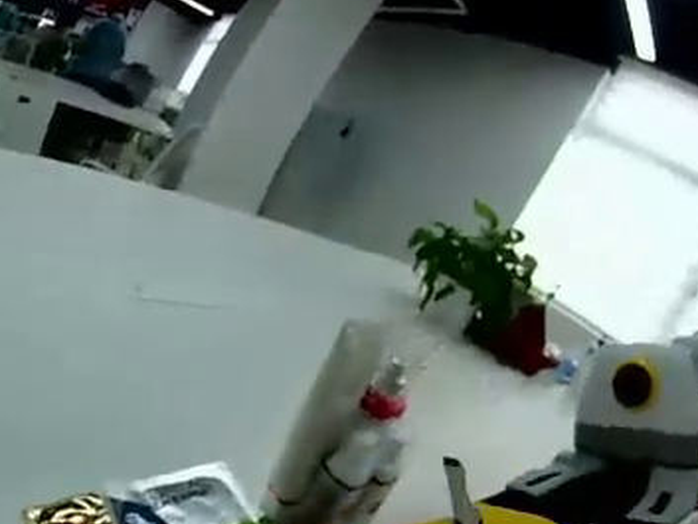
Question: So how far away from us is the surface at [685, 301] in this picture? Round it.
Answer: 6 ft

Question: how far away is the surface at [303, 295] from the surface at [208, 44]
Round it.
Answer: 18 ft

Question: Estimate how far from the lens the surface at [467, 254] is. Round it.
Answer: 4 ft

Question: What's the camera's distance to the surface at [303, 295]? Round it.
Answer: 3 ft

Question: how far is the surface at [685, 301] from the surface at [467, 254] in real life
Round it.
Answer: 6 ft

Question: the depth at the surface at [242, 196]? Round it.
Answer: 10 ft

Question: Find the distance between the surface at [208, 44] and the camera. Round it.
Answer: 16 ft

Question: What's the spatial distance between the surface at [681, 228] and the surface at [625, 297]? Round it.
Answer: 2 ft

